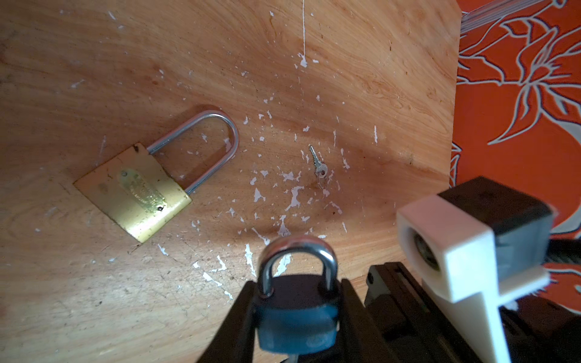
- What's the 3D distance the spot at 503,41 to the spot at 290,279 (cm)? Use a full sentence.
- The estimated distance from the spot at 290,279 to the spot at 503,41 is 85.2 centimetres.
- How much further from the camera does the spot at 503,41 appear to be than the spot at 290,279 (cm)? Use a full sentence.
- Relative to the camera, the spot at 503,41 is deeper than the spot at 290,279 by 48.0 centimetres.
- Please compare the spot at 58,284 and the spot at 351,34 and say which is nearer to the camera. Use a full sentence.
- Comparing the spot at 58,284 and the spot at 351,34, the smaller distance from the camera belongs to the spot at 58,284.
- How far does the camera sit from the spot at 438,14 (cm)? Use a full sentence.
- The z-distance from the camera to the spot at 438,14 is 48.8 centimetres.
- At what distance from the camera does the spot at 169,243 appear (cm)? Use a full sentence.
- The depth of the spot at 169,243 is 17.4 centimetres.
